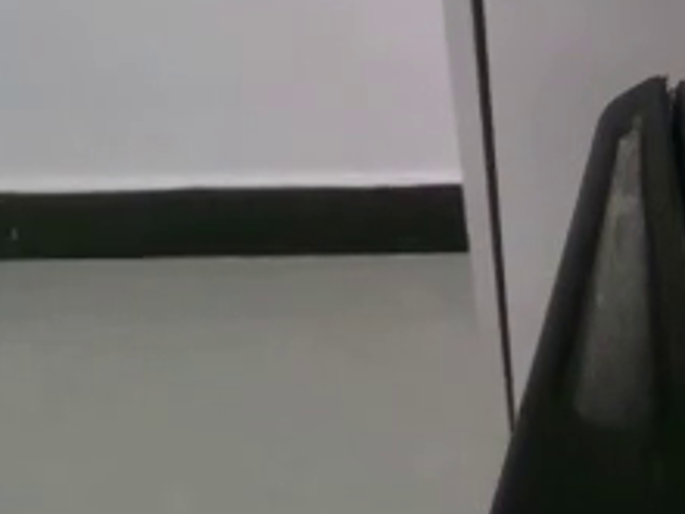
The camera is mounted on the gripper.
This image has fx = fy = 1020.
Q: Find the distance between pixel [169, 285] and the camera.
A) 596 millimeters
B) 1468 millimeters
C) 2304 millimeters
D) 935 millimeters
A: D
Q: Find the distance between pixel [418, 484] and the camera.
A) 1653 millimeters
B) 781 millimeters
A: B
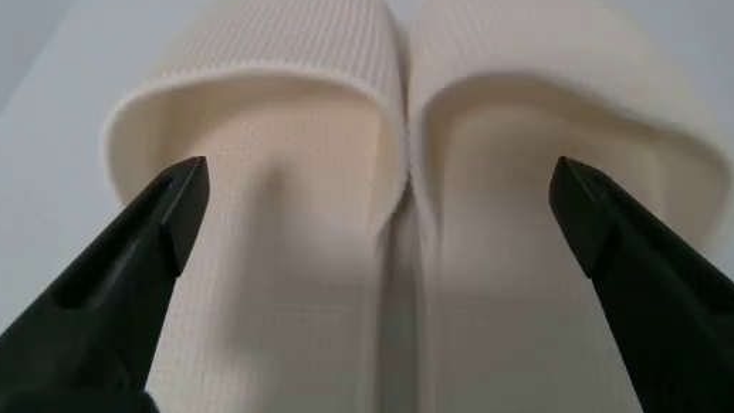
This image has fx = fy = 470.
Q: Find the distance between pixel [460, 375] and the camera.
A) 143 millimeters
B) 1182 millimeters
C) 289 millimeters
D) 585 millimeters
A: A
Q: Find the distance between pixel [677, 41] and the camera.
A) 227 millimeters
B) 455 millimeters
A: A
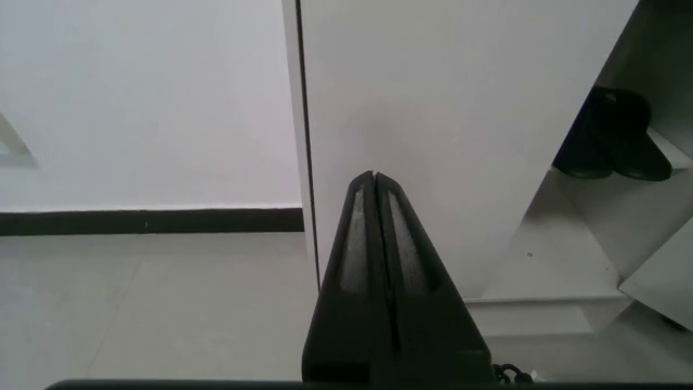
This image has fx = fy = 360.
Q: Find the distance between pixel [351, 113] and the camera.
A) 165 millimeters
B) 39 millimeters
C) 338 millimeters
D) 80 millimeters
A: C
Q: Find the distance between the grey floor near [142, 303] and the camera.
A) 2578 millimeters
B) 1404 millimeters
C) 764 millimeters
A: C
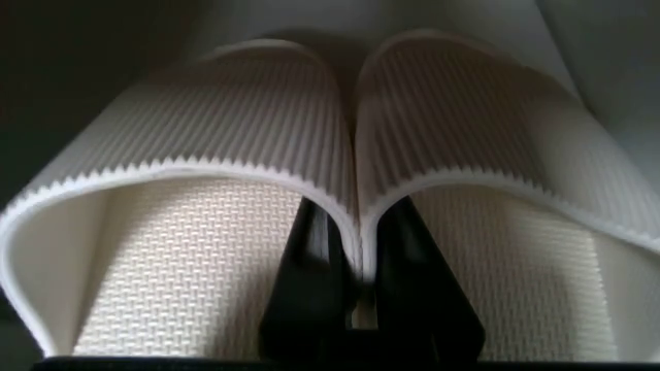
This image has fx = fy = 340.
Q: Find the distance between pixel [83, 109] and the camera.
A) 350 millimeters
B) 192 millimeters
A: B
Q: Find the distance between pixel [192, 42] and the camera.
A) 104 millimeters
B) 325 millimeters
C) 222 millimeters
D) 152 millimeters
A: C
